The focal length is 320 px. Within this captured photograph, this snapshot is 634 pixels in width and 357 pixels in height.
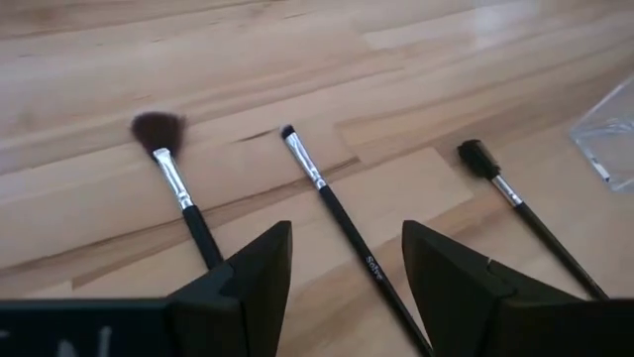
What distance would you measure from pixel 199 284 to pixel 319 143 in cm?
14.7

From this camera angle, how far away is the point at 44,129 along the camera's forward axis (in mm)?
180

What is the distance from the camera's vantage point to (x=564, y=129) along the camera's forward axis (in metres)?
0.24

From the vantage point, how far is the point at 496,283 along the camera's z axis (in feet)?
0.21

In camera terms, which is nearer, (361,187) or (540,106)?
(361,187)

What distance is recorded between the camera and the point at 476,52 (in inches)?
11.21

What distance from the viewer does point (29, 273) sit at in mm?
139

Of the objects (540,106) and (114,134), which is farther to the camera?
(540,106)

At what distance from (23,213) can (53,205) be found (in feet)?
0.04

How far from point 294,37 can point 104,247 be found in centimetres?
20.1

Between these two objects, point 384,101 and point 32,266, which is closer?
point 32,266

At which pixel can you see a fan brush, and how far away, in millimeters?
(158,134), 189 millimeters

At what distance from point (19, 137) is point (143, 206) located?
8.4cm

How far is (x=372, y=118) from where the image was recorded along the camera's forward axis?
0.726 ft

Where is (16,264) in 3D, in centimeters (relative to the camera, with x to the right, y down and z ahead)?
(-13.4, 3.7, 14.1)

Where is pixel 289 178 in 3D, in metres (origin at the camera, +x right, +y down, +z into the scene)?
(-0.017, -0.001, 0.185)

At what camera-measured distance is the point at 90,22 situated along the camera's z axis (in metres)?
0.23

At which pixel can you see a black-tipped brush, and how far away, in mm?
(500, 183), 203 mm

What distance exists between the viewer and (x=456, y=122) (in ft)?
0.76
